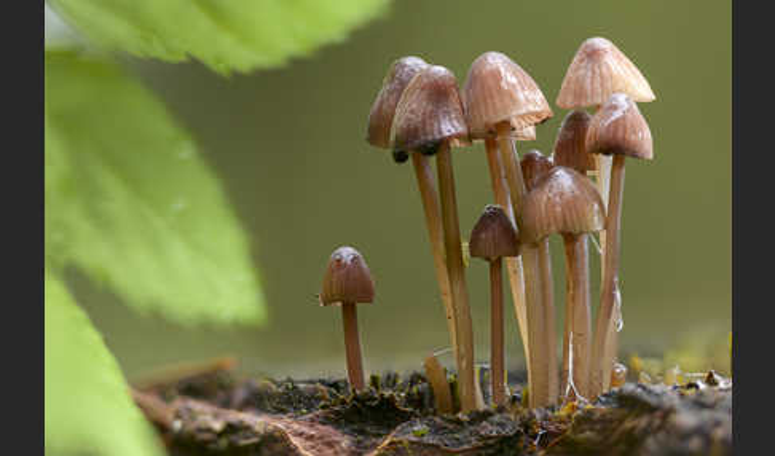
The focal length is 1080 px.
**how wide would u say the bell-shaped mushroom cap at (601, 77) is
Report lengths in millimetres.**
Maybe 19mm.

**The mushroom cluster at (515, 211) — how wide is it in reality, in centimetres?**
My estimate is 7.0cm.

